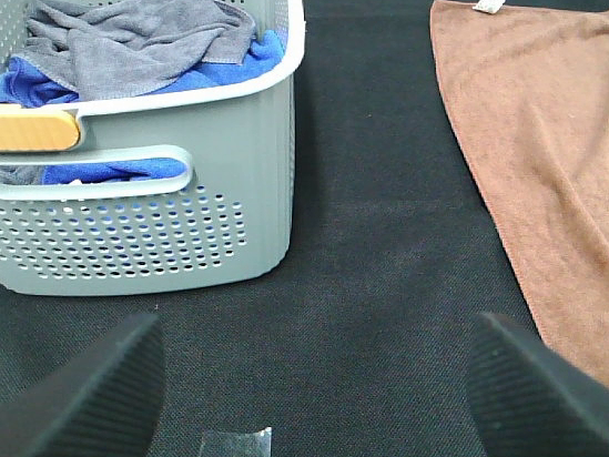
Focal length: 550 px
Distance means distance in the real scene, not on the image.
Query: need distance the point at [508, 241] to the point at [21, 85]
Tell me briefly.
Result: 45 centimetres
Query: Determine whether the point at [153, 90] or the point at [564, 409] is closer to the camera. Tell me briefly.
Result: Closer: the point at [564, 409]
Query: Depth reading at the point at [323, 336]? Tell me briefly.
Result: 41 centimetres or so.
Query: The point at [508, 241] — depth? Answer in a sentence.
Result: The point at [508, 241] sits about 46 centimetres away.
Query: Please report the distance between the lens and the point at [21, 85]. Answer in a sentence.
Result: It's 49 centimetres away.
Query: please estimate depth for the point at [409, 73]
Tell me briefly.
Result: Looks like 62 centimetres.
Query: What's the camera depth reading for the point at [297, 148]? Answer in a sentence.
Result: It's roughly 54 centimetres from the lens.
